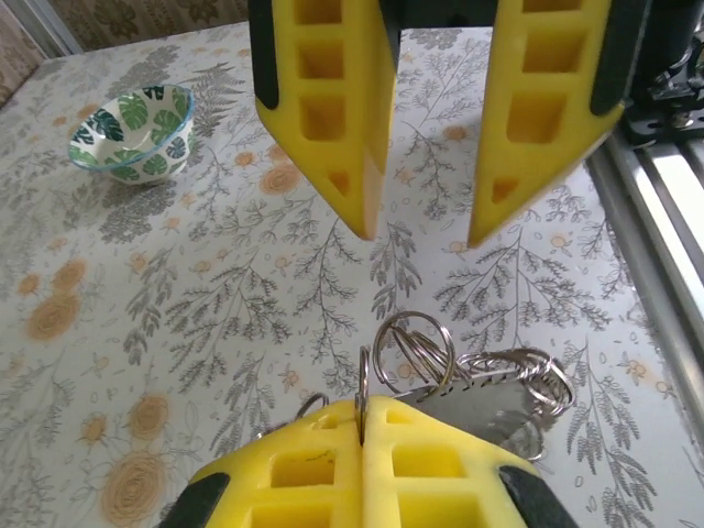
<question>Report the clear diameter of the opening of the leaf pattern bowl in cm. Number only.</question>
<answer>11</answer>
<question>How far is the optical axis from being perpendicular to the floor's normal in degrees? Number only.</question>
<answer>52</answer>
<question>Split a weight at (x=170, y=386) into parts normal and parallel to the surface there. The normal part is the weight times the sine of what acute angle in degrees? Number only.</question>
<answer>90</answer>
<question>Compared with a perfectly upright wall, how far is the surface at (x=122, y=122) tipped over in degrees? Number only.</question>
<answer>23</answer>
